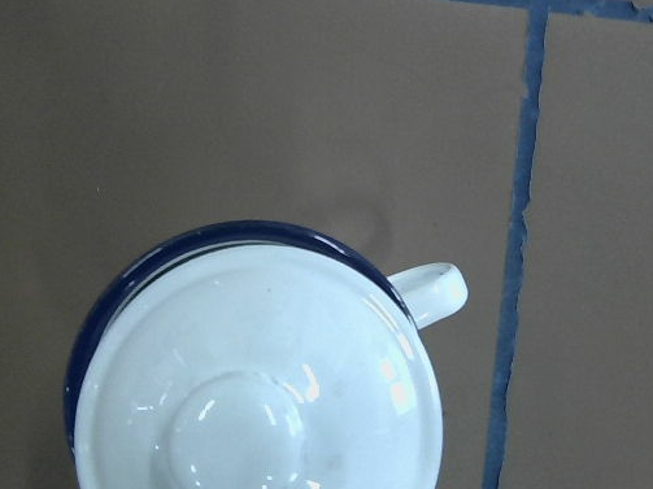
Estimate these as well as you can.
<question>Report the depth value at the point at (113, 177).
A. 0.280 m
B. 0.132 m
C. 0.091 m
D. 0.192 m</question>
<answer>A.</answer>
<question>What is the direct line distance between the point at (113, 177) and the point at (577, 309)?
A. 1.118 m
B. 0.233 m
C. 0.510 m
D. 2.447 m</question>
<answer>B.</answer>
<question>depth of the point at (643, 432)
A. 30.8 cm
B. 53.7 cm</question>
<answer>A.</answer>
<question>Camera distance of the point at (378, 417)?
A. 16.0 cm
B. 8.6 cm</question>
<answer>A.</answer>
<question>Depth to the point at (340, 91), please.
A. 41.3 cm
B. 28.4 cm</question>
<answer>B.</answer>
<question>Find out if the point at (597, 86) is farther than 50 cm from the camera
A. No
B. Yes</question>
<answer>A.</answer>
